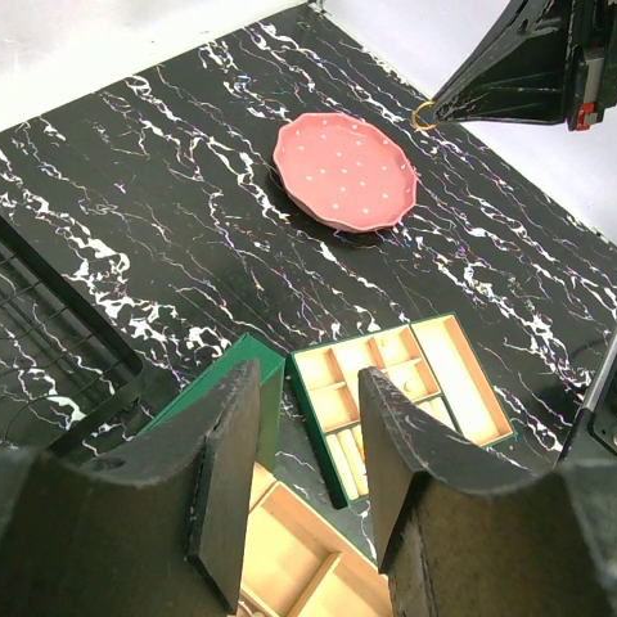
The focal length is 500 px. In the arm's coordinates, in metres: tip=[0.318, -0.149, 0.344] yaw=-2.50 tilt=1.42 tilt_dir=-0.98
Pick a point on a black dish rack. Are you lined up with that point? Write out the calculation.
Black dish rack: pixel (14, 363)
Going straight down, the gripper lands at: (199, 529)
Offset right in the picture ≈ -0.178 m
Offset up in the picture ≈ 0.126 m
Picture right, in the arm's axes = (cos(yaw), sin(yaw)) = (cos(-2.50), sin(-2.50)) = (-0.801, -0.598)
Picture up, in the arm's axes = (-sin(yaw), cos(yaw)) = (0.598, -0.801)
Move = offset right × picture right + offset up × picture up = -0.178 × (-0.801, -0.598) + 0.126 × (0.598, -0.801) = (0.218, 0.006) m
Target = tip + move = (0.318, -0.149) + (0.218, 0.006) = (0.536, -0.143) m
Length of the move = √(0.218² + 0.006²) = 0.218 m
Lined up (within 0.02 m)? 0.218 ≥ 0.02, so no
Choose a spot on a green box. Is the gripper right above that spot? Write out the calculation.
Green box: pixel (246, 347)
Going straight down, the gripper lands at: (199, 529)
Offset right in the picture ≈ -0.005 m, after correcting for the viewing angle (in raw pixels, the point is right of the landing spot)
Offset up in the picture ≈ 0.066 m
Picture right, in the arm's axes = (cos(yaw), sin(yaw)) = (cos(-2.50), sin(-2.50)) = (-0.801, -0.598)
Picture up, in the arm's axes = (-sin(yaw), cos(yaw)) = (0.598, -0.801)
Move = offset right × picture right + offset up × picture up = -0.005 × (-0.801, -0.598) + 0.066 × (0.598, -0.801) = (0.043, -0.050) m
Target = tip + move = (0.318, -0.149) + (0.043, -0.050) = (0.361, -0.199) m
Length of the move = √(0.043² + (-0.050)²) = 0.066 m
Lined up (within 0.02 m)? 0.066 ≥ 0.02, so no
